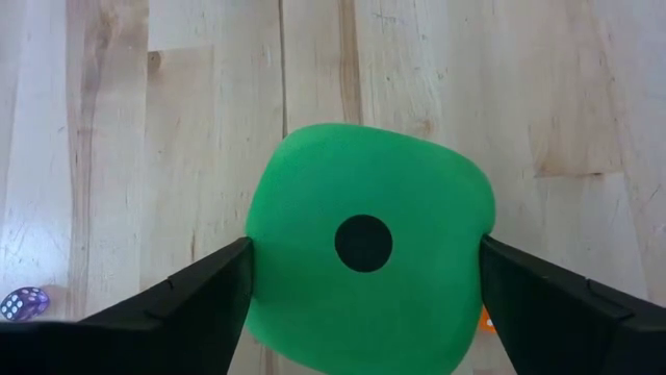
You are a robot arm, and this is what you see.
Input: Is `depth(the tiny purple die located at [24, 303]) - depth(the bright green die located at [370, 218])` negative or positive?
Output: Positive.
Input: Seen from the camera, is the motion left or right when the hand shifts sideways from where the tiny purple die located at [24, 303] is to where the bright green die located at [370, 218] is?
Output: Right.
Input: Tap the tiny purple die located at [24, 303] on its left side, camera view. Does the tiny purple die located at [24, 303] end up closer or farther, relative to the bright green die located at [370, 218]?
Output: Closer.
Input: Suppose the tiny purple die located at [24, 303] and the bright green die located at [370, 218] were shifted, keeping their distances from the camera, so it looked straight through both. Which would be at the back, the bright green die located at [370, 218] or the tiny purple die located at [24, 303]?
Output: The tiny purple die.
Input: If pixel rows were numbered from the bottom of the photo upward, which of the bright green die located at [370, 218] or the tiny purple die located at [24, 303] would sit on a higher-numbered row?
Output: The bright green die.
